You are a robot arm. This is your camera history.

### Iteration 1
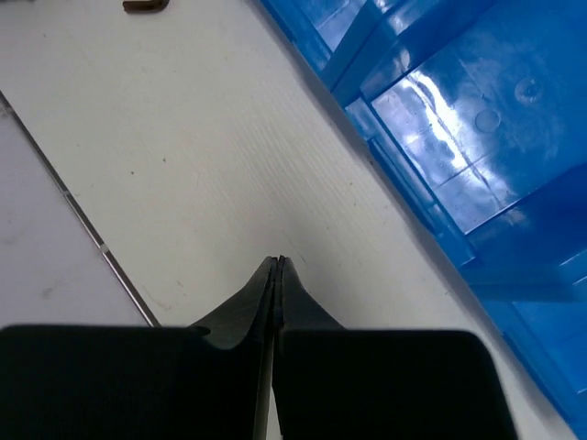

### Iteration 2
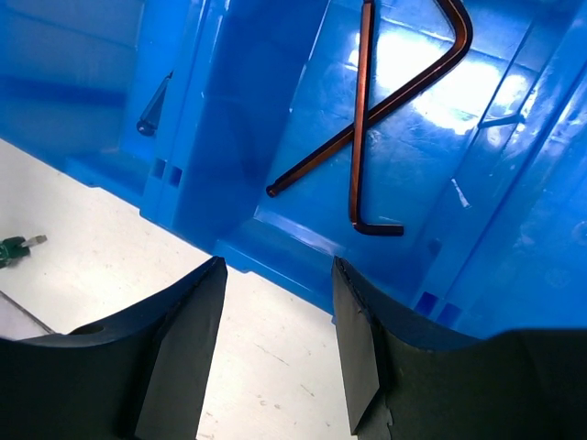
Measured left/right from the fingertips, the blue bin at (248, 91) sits 0.8 inches to the left.
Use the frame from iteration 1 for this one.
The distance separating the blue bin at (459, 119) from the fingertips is 7.7 inches.
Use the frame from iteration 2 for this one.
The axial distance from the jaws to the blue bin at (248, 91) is 4.4 inches.
